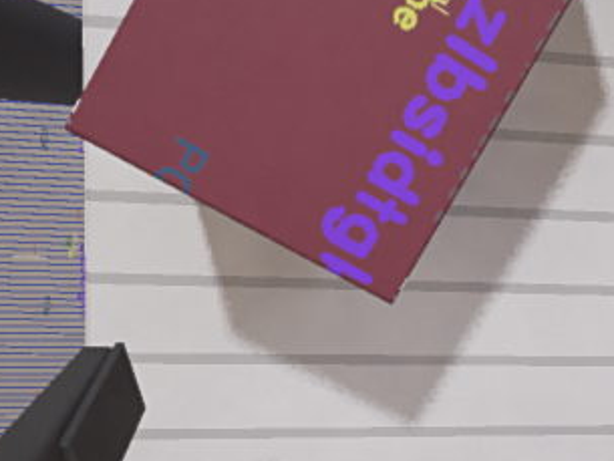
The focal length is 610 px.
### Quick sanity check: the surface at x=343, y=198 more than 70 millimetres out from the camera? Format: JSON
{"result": true}

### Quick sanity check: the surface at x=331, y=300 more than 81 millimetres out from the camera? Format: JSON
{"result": true}

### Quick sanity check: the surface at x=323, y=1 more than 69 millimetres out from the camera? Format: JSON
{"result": true}

